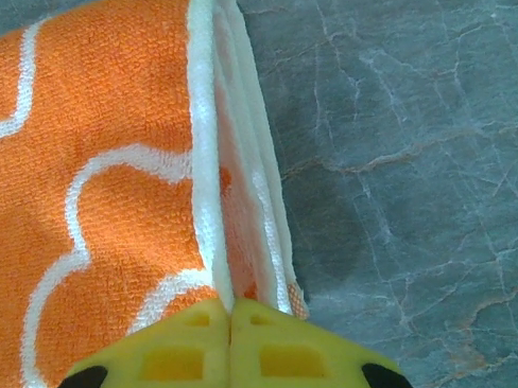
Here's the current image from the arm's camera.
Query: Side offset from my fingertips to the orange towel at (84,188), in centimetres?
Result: left by 4.2
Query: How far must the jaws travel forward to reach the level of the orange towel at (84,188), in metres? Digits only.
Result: 0.033
